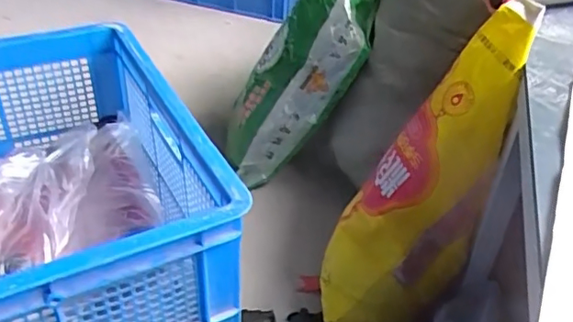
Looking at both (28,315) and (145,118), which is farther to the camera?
(145,118)

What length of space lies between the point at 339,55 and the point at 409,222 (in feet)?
1.347

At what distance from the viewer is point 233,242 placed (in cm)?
70.9

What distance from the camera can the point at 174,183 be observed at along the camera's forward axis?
34.44 inches

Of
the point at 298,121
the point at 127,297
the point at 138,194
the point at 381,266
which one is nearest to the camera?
the point at 127,297

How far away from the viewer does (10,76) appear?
94.8 cm

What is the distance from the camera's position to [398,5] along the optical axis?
1.266 meters

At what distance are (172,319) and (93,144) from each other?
373mm

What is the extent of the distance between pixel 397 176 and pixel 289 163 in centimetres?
46.5

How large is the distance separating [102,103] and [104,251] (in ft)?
1.603

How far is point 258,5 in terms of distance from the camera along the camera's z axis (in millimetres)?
1895

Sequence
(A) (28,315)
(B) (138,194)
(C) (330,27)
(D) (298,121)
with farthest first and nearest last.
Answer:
(D) (298,121), (C) (330,27), (B) (138,194), (A) (28,315)

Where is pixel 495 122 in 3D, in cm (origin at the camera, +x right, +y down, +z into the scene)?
(33.3, -6.1, 89.0)

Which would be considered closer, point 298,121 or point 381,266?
point 381,266

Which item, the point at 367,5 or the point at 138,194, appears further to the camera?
the point at 367,5

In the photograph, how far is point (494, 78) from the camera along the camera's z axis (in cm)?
87.2

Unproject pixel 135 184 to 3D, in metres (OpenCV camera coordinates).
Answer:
(-0.238, 0.038, 0.921)

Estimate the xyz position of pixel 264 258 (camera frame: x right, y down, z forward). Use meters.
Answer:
(-0.047, 0.205, 1.213)

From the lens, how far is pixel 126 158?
961 millimetres

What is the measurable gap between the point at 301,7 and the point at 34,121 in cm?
57.9

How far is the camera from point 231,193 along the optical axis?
679 mm

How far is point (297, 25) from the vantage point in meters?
1.204

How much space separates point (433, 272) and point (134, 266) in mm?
562
